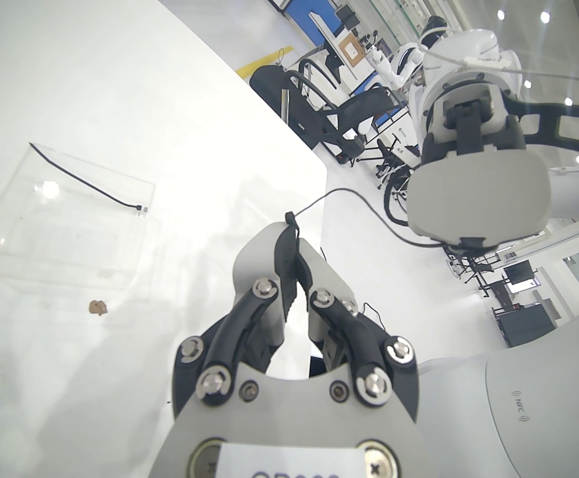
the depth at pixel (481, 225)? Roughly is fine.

90 millimetres

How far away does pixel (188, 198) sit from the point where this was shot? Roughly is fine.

273 millimetres

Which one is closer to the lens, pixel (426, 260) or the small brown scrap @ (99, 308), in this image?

The small brown scrap @ (99, 308)

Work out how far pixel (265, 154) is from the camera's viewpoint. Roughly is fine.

446 millimetres

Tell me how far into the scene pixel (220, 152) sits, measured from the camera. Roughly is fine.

354 millimetres

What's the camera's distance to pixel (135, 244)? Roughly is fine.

208 millimetres

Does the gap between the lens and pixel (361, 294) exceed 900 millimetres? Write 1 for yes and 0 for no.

1

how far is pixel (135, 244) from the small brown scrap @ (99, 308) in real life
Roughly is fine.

64 millimetres

